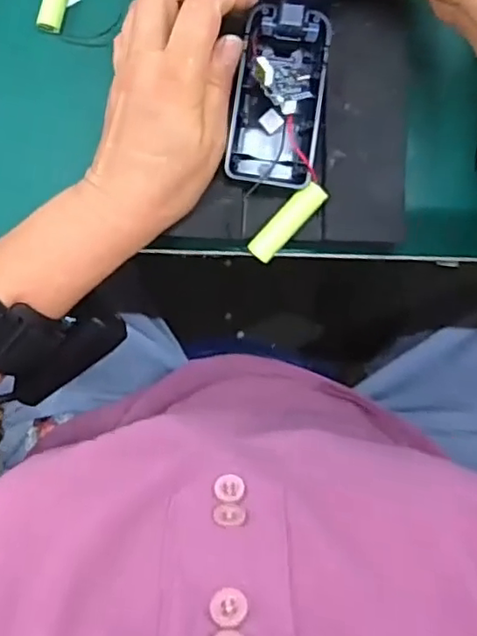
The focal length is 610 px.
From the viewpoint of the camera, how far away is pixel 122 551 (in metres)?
0.234

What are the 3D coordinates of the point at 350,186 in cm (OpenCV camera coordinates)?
(6.0, -7.4, 33.2)

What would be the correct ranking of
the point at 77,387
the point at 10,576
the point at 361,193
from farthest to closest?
the point at 77,387, the point at 361,193, the point at 10,576

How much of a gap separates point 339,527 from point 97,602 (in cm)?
9.0

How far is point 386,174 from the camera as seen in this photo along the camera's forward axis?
33.1 centimetres

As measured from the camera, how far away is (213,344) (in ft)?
3.538

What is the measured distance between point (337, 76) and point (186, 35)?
0.321 ft

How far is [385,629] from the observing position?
0.707ft

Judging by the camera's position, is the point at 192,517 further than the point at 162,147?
No

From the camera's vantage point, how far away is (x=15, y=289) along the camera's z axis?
11.34 inches

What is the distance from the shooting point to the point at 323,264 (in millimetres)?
1103

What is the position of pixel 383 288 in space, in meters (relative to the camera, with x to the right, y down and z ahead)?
(0.238, -0.060, 1.057)

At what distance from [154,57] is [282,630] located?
0.235 meters

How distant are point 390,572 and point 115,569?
0.307ft

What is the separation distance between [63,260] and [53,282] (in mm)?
12

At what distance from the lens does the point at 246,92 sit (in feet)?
1.036

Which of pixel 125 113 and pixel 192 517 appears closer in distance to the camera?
pixel 192 517

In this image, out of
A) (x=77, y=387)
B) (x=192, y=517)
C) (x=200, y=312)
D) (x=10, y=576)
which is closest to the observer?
(x=10, y=576)

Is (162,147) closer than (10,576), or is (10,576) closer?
(10,576)

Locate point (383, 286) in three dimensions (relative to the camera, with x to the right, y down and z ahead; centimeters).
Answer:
(23.8, -6.3, 105.6)

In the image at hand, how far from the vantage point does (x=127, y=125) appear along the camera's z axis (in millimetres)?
282

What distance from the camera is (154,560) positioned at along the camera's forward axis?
0.233 m
